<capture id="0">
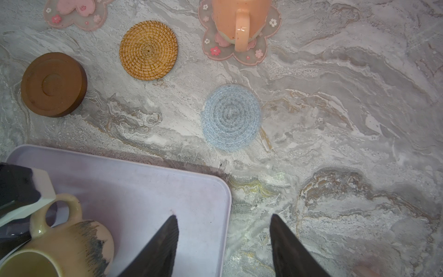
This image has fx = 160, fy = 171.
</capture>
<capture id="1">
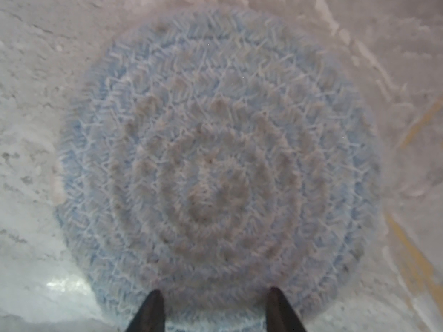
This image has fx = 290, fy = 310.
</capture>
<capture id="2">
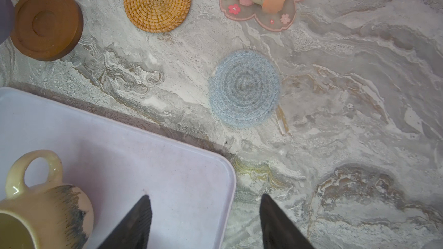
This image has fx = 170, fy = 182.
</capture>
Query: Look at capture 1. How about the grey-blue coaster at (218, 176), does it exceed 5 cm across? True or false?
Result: true
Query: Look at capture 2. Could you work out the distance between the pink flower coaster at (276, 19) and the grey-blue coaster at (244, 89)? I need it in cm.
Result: It comes to 11.6 cm.
